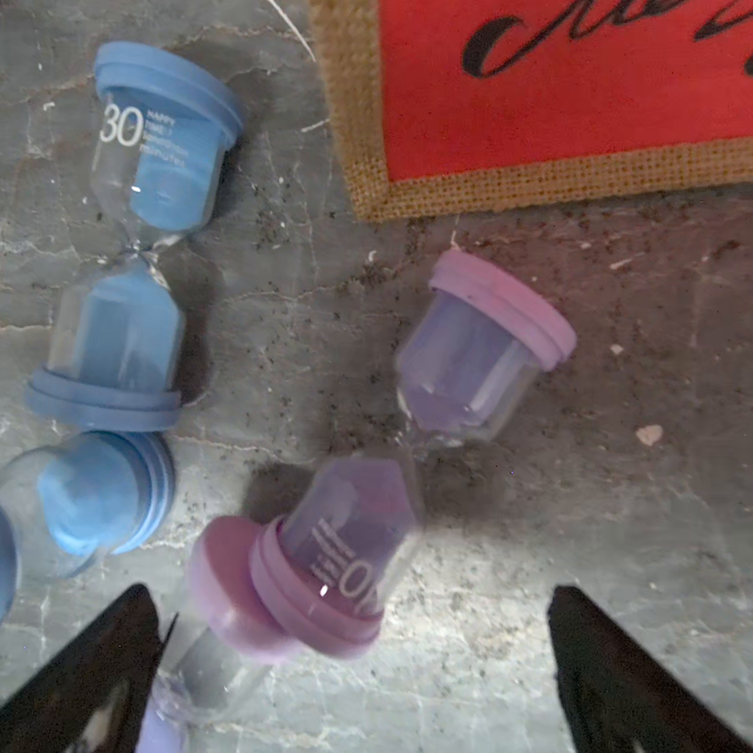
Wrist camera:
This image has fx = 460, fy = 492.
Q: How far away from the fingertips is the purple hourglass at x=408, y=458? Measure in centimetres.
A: 6.4 cm
